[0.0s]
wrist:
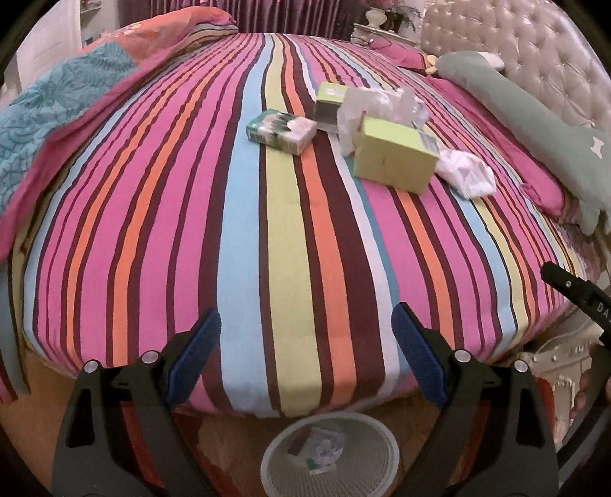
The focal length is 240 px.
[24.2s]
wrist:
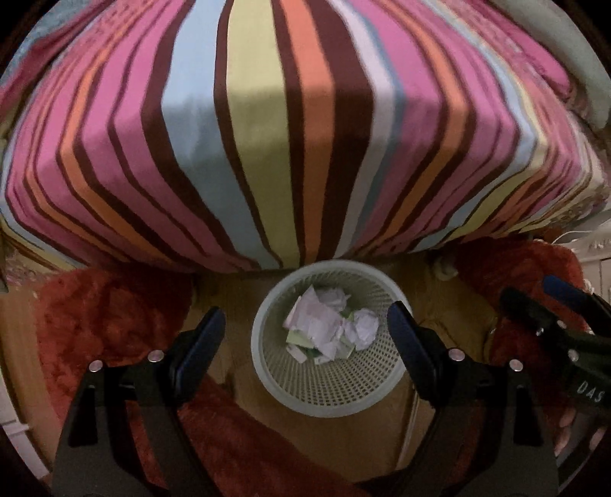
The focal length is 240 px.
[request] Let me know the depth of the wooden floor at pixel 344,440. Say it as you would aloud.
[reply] Nineteen inches
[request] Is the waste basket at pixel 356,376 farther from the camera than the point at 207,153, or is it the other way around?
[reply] The waste basket at pixel 356,376
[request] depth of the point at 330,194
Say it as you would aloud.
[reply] Seven inches
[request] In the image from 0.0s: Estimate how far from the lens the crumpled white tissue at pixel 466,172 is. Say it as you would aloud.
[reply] Ten inches
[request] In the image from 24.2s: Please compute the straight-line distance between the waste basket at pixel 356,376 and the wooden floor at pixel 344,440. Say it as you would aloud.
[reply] Twelve inches
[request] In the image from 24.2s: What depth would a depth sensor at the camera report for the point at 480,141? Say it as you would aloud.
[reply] Five inches
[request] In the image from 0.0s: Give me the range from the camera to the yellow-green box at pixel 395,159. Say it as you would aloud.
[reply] Eight inches
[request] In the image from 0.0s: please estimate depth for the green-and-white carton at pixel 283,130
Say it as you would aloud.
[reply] Nine inches
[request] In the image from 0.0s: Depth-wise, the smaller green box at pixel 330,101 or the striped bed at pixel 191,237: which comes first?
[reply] The striped bed
